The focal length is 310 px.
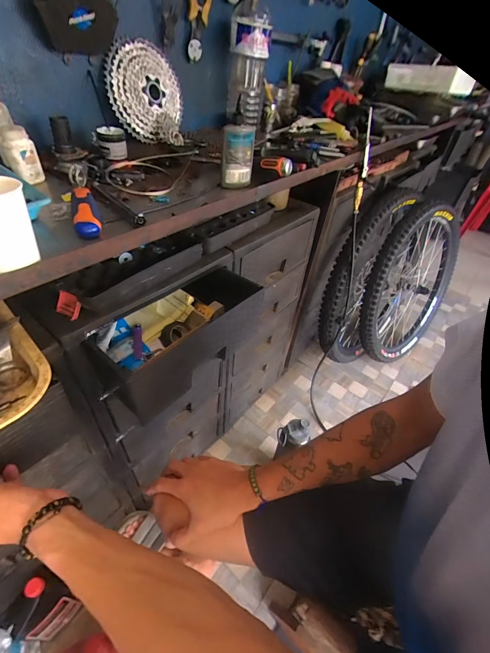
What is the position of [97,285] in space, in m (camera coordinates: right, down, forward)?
(-0.238, -0.065, 0.503)

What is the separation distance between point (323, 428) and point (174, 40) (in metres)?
1.26

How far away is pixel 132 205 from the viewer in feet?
1.70

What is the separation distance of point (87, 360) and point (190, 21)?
784mm

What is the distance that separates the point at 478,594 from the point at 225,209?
21.33 inches

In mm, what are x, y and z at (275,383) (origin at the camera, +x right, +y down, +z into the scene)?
(136, 257, 1408)

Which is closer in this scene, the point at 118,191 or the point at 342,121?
the point at 118,191

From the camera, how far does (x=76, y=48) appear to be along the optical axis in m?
0.59

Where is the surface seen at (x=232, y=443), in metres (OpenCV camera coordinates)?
(-0.046, 0.441, 1.176)

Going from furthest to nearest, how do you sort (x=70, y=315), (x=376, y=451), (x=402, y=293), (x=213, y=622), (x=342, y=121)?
(x=402, y=293), (x=342, y=121), (x=70, y=315), (x=376, y=451), (x=213, y=622)

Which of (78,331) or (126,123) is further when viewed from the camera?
(126,123)

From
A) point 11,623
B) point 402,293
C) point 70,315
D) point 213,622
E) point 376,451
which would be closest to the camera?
point 213,622

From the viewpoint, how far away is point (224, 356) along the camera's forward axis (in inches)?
24.72

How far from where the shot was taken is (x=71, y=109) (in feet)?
2.11

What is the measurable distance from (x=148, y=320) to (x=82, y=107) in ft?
1.53

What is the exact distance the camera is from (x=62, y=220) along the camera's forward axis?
0.47 m

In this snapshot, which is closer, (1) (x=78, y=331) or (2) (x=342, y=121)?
(1) (x=78, y=331)

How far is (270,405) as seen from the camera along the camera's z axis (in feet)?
4.26

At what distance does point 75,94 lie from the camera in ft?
2.07

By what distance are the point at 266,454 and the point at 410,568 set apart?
0.83 meters

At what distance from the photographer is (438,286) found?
1565mm

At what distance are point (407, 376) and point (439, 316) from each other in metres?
0.57

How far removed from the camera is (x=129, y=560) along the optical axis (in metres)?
0.32
